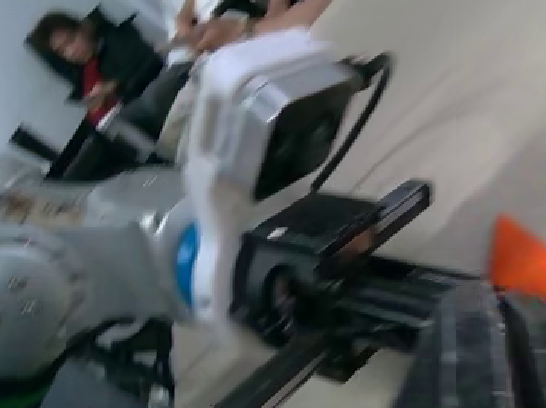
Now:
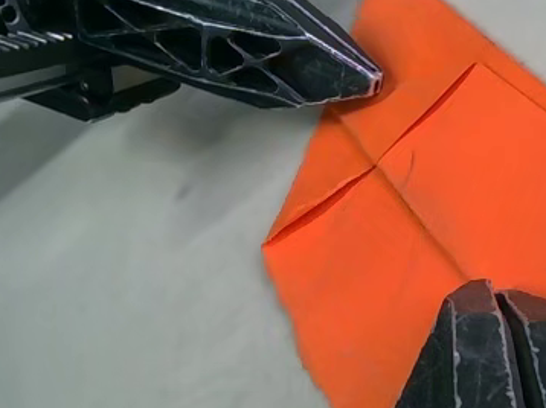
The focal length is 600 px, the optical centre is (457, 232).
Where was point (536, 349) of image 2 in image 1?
on the gripper
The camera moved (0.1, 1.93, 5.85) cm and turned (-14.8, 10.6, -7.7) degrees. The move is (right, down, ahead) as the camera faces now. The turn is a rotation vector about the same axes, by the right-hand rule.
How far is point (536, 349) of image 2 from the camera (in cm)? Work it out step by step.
In image 1: it moves with the camera, so can't triangulate
Depth by eye: about 7.3 cm
